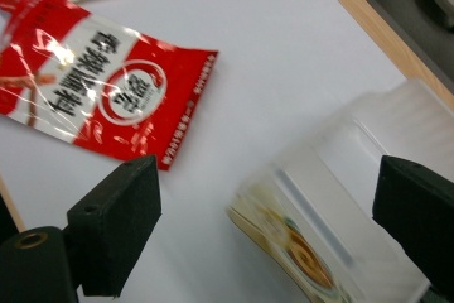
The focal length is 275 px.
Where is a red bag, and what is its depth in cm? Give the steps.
Pixel: (94, 82)
Endpoints: (1, 49), (193, 114)
Span in pixels = sqrt((193 - 1)^2 + (114 - 49)^2) = 203 px
Actual span: about 19.3 cm
Distance from the camera = focal length * actual span / span in pixels = 275 * 19.3 / 203 = 26.1 cm
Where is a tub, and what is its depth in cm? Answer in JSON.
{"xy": [407, 144], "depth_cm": 32.8}
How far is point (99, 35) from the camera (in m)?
0.302
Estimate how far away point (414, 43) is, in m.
1.417
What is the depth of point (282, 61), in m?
0.364
